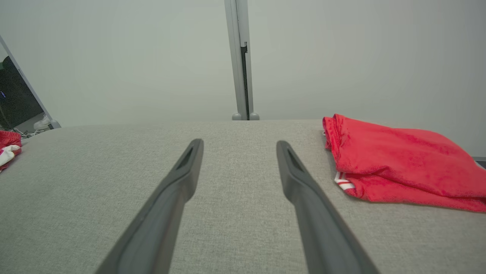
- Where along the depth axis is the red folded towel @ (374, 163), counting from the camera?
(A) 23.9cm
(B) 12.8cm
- (A)
